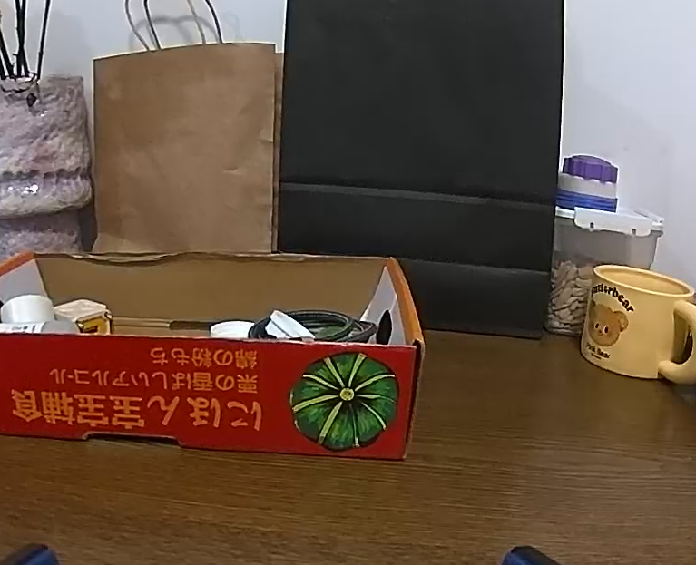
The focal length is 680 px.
Q: Quick one: depth of the bear mug at column 640, row 323? [centimetres]
A: 51.6
Q: Quick one: depth of the shallow red cardboard box at column 154, row 404? [centimetres]
A: 36.0
Q: What's the range from the camera to the spot at column 514, row 293? [centimetres]
A: 60.2
Q: How much distance lies between the bear mug at column 640, row 323 and the brown wooden table at column 281, row 518, point to point? [centimetres]
A: 35.1
